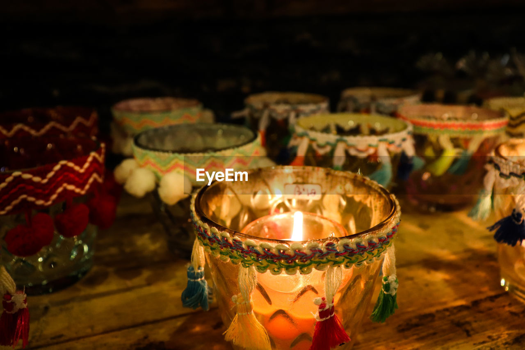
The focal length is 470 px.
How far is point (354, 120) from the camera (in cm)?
35.3
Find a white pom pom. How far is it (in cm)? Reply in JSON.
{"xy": [174, 187], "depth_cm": 26.7}
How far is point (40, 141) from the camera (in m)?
0.29
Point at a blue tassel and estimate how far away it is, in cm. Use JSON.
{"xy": [196, 290], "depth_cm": 21.9}
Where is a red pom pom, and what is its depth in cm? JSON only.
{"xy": [30, 236], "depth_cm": 23.4}
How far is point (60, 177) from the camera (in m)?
0.24
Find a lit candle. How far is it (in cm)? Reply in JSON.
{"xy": [286, 289], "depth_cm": 20.1}
